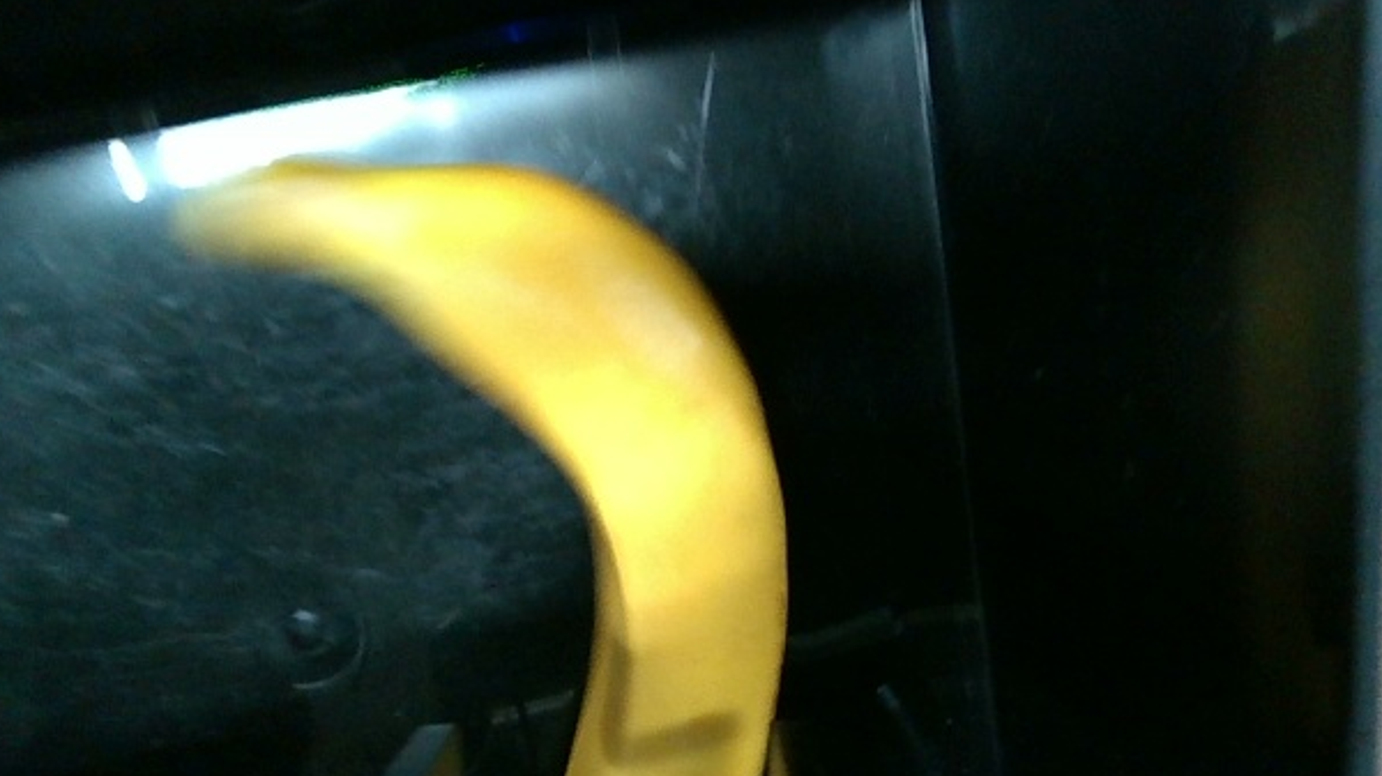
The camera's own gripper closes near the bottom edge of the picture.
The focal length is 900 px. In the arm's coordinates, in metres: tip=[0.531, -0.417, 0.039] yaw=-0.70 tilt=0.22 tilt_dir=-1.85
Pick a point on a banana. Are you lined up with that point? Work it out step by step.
Banana: at (519, 277)
Where the gripper would land: (616, 768)
Offset right in the picture ≈ -0.012 m
Offset up in the picture ≈ 0.090 m
Picture right, in the arm's axes = (cos(yaw), sin(yaw)) = (cos(-0.70), sin(-0.70)) = (0.765, -0.644)
Picture up, in the arm's axes = (-sin(yaw), cos(yaw)) = (0.644, 0.765)
Move = offset right × picture right + offset up × picture up = -0.012 × (0.765, -0.644) + 0.090 × (0.644, 0.765) = (0.049, 0.077) m
New position = tip + move = (0.531, -0.417) + (0.049, 0.077) = (0.580, -0.340) m
Distance to move = √(0.049² + 0.077²) = 0.091 m
Lined up (within 0.02 m)? 0.091 ≥ 0.02, so no
